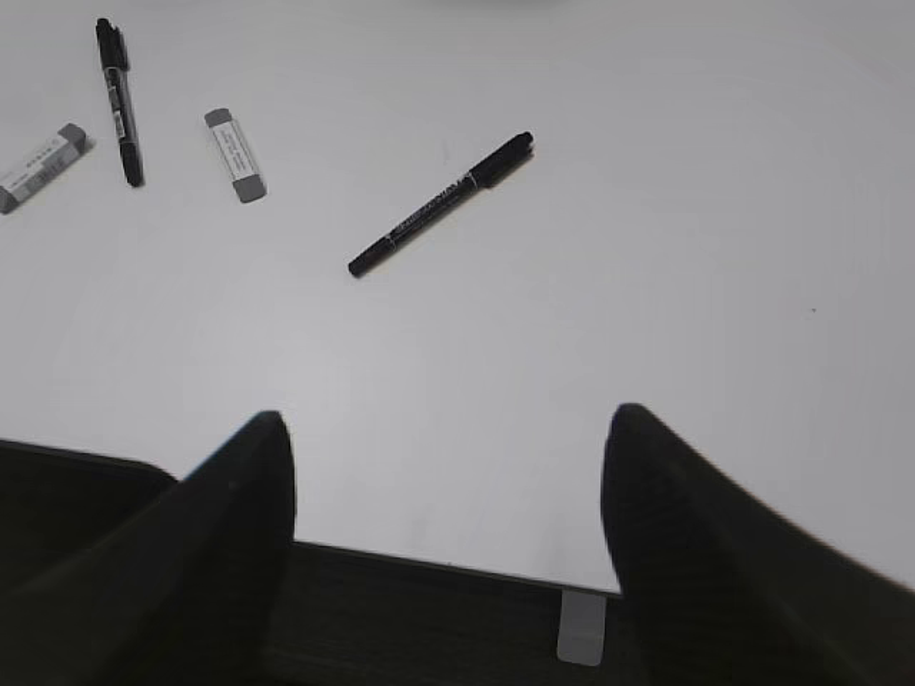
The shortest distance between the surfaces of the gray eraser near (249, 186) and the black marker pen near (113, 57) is 39 millimeters.
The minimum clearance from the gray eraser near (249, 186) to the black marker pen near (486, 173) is 74 millimeters.
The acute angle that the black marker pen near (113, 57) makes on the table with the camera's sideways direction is 72 deg.
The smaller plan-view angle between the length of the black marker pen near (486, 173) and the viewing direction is 47 deg.
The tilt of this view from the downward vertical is 26 deg.
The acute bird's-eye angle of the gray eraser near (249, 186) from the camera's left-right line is 65 deg.
